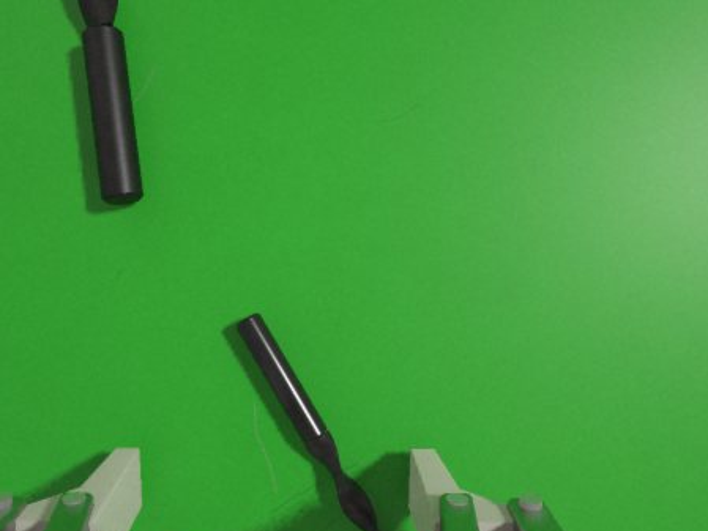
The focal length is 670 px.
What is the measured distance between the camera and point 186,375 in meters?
0.174

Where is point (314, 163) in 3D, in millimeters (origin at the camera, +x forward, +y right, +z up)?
(179, -11, 27)

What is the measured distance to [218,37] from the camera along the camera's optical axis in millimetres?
181

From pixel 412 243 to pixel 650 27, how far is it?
0.284 ft

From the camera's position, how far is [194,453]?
0.566 ft

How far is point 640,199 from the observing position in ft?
0.597

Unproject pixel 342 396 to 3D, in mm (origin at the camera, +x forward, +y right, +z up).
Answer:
(175, -3, -34)

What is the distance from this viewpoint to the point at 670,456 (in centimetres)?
17.7

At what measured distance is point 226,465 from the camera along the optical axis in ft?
0.566

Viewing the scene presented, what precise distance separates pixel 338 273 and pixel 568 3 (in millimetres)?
96

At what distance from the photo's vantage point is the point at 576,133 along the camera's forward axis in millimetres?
182

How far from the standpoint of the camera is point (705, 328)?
0.180 metres

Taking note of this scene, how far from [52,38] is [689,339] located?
18.8cm

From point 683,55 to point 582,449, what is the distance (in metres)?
0.108

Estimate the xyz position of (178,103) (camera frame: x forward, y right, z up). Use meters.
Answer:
(0.179, -0.047, 0.044)

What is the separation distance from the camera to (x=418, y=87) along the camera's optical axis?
18.2 centimetres
